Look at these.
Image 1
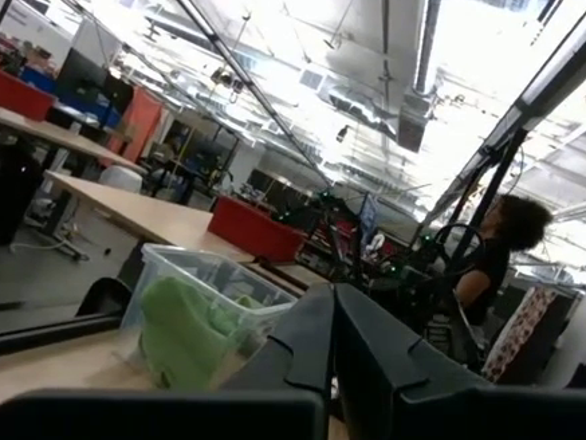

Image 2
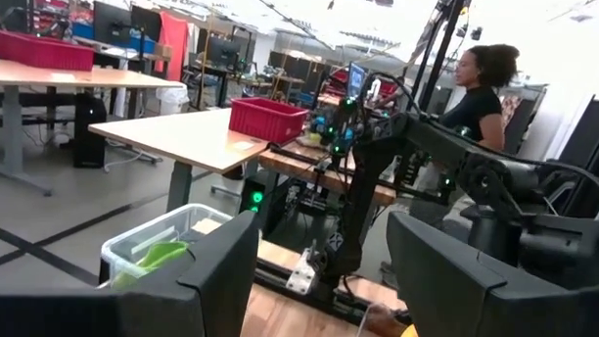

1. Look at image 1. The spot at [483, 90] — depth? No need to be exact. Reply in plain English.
It's roughly 15 ft from the lens.
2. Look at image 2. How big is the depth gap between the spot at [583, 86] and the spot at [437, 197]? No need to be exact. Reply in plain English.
The gap is 8 ft.
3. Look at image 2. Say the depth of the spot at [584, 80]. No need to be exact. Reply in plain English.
That's 14 ft.
